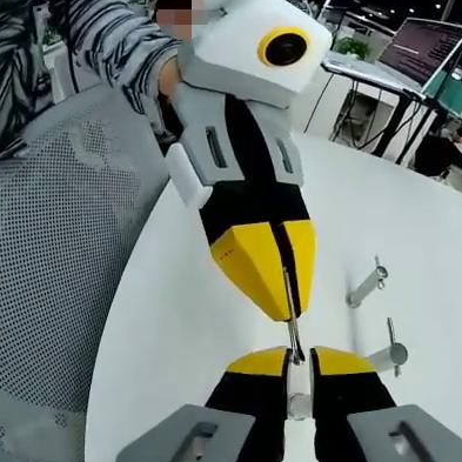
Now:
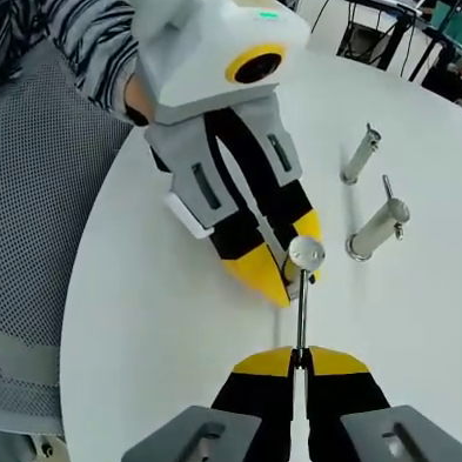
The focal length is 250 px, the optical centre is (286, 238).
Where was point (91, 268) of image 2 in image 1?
[111, 379]
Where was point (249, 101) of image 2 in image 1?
moved
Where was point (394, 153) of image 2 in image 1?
[394, 265]
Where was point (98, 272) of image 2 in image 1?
[119, 384]
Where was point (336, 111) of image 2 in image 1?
[342, 221]
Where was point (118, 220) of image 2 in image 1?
[135, 336]
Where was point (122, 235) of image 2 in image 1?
[142, 353]
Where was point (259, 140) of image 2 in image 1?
moved
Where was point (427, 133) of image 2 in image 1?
[425, 233]
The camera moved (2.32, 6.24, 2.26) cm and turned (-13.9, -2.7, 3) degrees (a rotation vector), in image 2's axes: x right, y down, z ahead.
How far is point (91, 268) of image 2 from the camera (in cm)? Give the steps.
Same point in image 1: (111, 379)
Lens distortion: too large to triangulate
Depth by eye ≈ 15.5 cm
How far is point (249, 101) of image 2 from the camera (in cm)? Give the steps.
Same point in image 1: it moved, so can't triangulate
Depth by eye ≈ 13.4 cm
